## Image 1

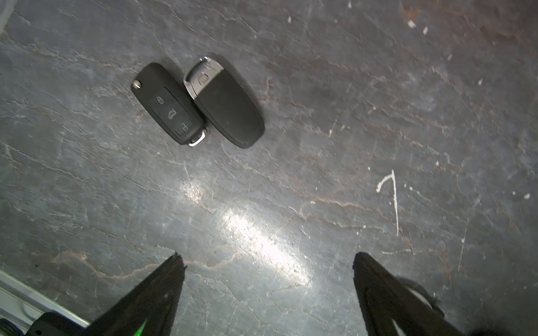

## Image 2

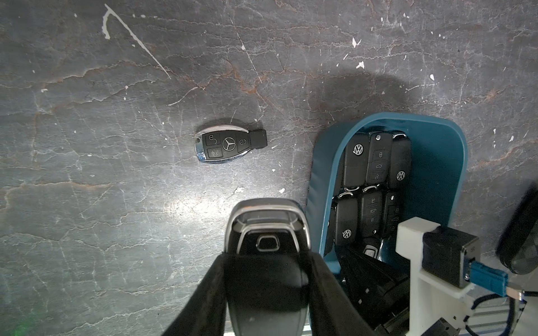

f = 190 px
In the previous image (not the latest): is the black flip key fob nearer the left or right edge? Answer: Left.
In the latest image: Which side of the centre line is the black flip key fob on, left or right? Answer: Right.
